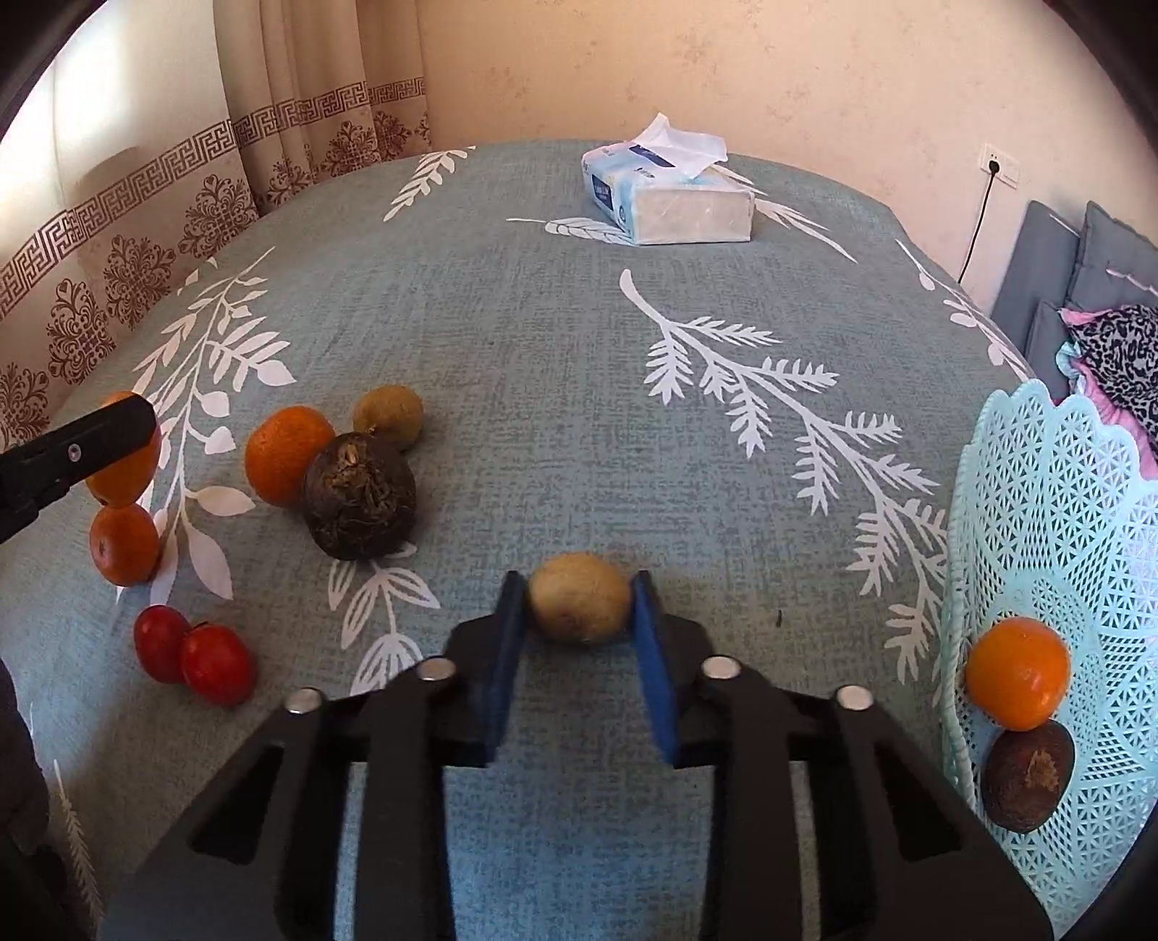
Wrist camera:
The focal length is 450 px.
Of the small brown fruit at column 580, row 606 and the bed at column 507, row 326, nearest the camera position is the small brown fruit.
For the small brown fruit at column 580, row 606, the width is 26 mm.
The 3D distance between the small brown fruit at column 580, row 606 and the bed at column 507, row 326 comes to 152 mm.
